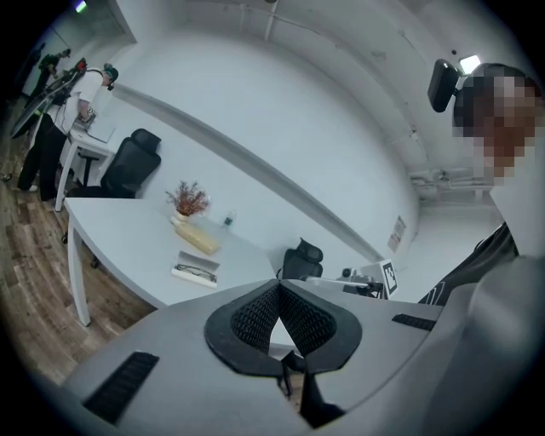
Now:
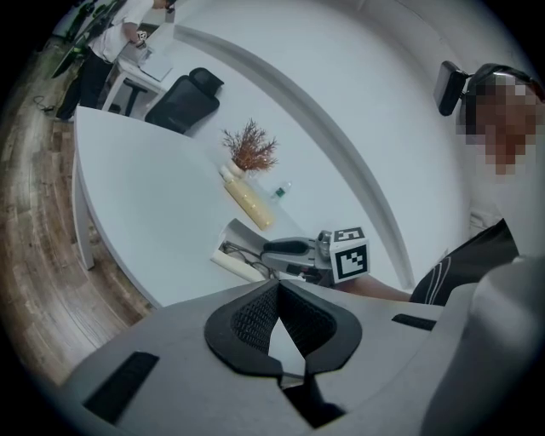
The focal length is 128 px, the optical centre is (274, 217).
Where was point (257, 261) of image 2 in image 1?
[203, 273]
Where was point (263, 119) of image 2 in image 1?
[200, 166]
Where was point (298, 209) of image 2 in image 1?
[248, 230]
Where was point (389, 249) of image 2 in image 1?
[341, 236]
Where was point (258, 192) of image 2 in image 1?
[206, 226]
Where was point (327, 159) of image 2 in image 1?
[258, 183]
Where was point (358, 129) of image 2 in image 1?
[275, 152]
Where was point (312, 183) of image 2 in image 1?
[252, 206]
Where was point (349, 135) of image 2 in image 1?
[268, 160]
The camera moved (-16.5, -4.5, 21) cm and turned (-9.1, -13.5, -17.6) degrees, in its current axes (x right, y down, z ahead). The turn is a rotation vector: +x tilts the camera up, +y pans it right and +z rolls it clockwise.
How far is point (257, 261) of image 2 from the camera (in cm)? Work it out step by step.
Same point in image 1: (203, 273)
Lens distortion: too large to triangulate
Depth by eye: about 29.1 cm
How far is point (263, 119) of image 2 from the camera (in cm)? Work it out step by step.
Same point in image 1: (200, 166)
Lens distortion: too large to triangulate
Depth by eye: about 88.3 cm
